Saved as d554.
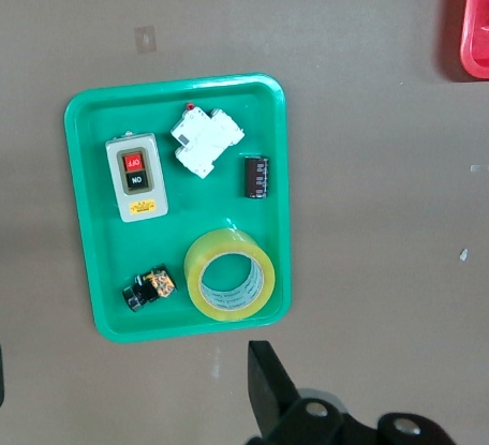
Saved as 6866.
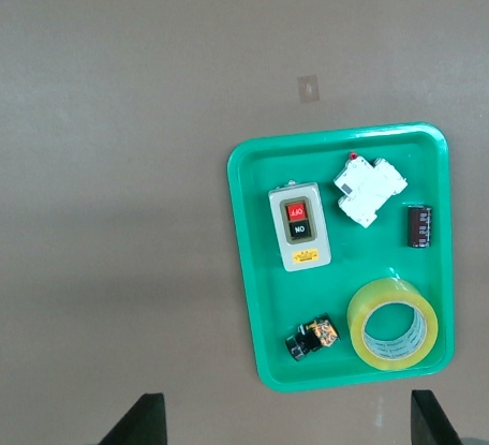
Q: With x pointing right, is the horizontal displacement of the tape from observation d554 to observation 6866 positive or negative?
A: Positive.
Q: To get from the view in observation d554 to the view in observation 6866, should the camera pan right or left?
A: Left.
